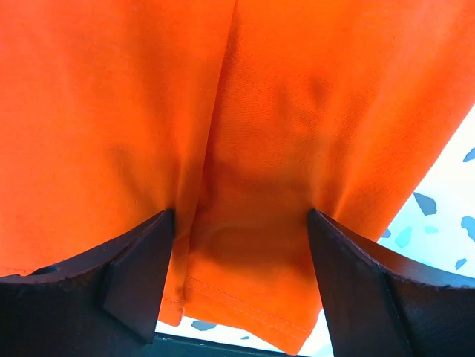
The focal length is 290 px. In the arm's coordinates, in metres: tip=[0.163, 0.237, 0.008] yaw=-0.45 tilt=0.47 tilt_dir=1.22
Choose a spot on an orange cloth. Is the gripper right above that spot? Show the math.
Orange cloth: at (240, 114)
Going straight down, the gripper lands at: (240, 218)
Gap right in the picture ≈ 0.000 m
Gap up in the picture ≈ 0.053 m
Picture right, in the arm's axes = (cos(yaw), sin(yaw)) = (cos(-0.45), sin(-0.45)) = (0.900, -0.435)
Picture up, in the arm's axes = (-sin(yaw), cos(yaw)) = (0.435, 0.900)
Move = gap right × picture right + gap up × picture up = 0.000 × (0.900, -0.435) + 0.053 × (0.435, 0.900) = (0.023, 0.048) m
Goal = tip + move = (0.163, 0.237) + (0.023, 0.048) = (0.186, 0.285) m
Length of the move = √(0.023² + 0.048²) = 0.053 m
Lined up (within 0.02 m)? 0.053 ≥ 0.02, so no
